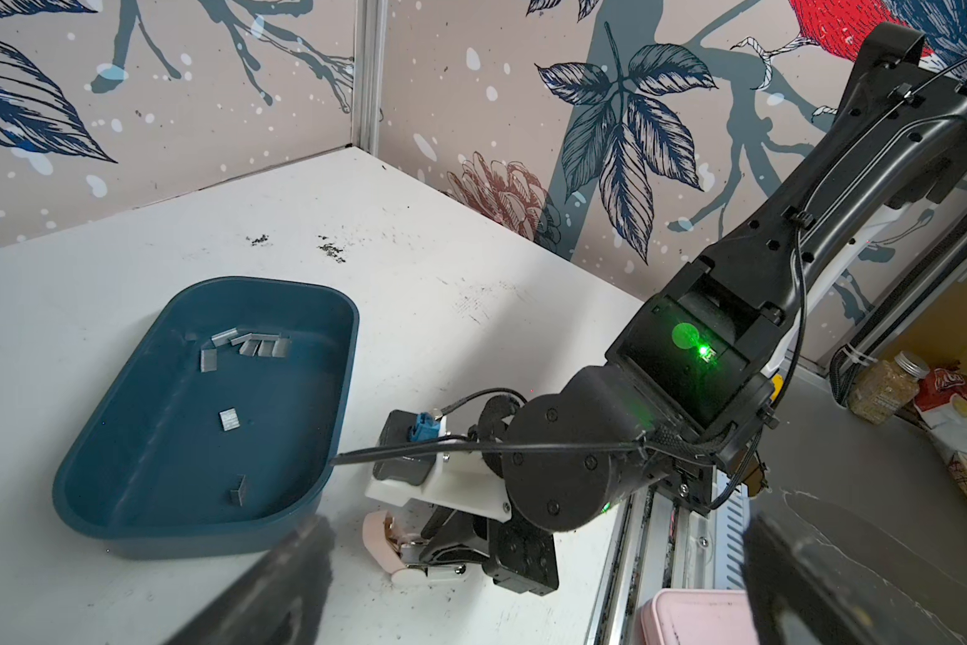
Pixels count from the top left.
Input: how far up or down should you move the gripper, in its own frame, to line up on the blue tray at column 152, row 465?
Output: It's 7.3 inches down.
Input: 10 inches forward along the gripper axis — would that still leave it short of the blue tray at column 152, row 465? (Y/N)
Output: N.
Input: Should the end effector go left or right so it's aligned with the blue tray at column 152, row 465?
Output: Easy: left.
